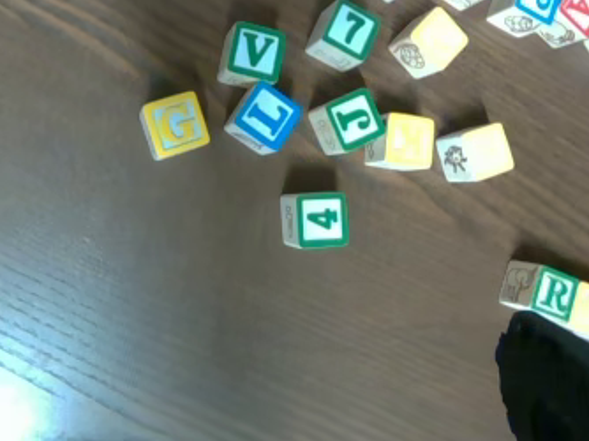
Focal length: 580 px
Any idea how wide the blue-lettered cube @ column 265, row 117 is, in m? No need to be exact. 0.03 metres.
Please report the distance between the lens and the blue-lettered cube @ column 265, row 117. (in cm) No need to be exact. 32 centimetres.
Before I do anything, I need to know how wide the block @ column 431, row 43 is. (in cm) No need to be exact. 4 centimetres.
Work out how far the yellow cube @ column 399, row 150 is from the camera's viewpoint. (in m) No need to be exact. 0.34 metres.
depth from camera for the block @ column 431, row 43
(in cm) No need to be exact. 35 centimetres.
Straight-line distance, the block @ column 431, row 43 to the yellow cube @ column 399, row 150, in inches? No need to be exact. 3 inches.
